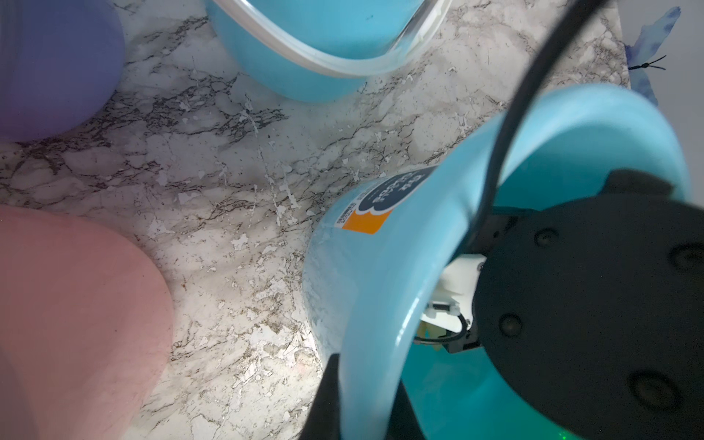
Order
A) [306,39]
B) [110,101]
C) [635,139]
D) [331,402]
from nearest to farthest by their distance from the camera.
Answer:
[331,402], [635,139], [306,39], [110,101]

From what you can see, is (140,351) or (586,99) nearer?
(586,99)

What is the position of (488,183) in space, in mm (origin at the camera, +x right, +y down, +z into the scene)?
(35, -10, 64)

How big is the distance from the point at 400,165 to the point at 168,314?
0.259 meters

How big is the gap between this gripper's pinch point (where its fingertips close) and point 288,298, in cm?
16.8

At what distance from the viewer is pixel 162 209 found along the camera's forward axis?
0.713ft

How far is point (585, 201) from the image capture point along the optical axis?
0.086 metres

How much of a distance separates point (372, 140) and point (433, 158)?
7.9cm

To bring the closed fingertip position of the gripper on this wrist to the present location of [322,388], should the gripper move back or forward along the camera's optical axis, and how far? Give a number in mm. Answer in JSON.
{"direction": "back", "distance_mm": 19}

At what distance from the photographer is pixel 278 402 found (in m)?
0.246

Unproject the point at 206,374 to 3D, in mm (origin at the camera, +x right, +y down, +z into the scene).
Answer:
(-138, 130, 228)

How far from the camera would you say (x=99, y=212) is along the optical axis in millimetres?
204

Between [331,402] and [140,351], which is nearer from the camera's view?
[331,402]

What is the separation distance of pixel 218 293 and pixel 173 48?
0.690ft

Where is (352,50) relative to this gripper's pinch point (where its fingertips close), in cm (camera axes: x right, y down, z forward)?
(-0.2, -14.6, 4.9)

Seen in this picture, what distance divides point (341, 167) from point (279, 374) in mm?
207

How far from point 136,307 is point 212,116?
0.544ft

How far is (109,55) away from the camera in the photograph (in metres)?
0.185

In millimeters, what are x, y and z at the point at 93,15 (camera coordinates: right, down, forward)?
(-178, -133, 168)

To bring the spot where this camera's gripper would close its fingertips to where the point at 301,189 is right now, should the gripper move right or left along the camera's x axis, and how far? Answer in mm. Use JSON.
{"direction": "left", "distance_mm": 55}

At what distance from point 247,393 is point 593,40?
0.638 meters

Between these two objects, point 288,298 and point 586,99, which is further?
point 288,298

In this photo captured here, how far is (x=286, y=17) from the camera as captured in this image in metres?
0.125

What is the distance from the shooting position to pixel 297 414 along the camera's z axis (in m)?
0.250

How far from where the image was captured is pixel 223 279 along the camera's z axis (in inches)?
9.10

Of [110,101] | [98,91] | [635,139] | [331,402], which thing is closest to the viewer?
[331,402]

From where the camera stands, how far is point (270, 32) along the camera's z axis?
11.7 centimetres
